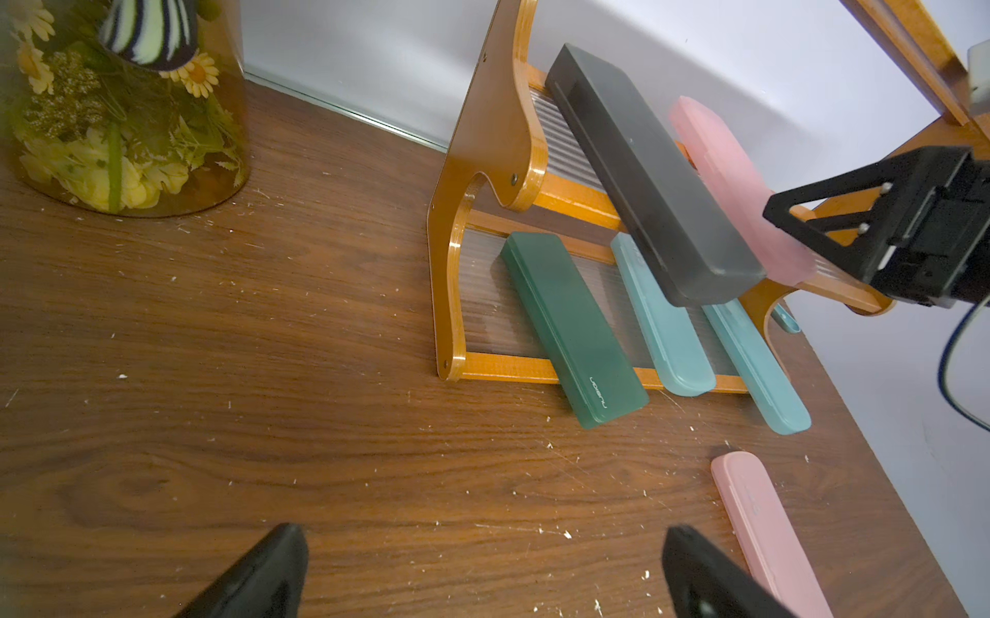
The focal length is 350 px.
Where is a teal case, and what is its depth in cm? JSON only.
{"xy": [599, 380], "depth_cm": 30.3}
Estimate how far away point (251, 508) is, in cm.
20.3
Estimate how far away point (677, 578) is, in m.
0.086
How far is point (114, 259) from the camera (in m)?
0.234
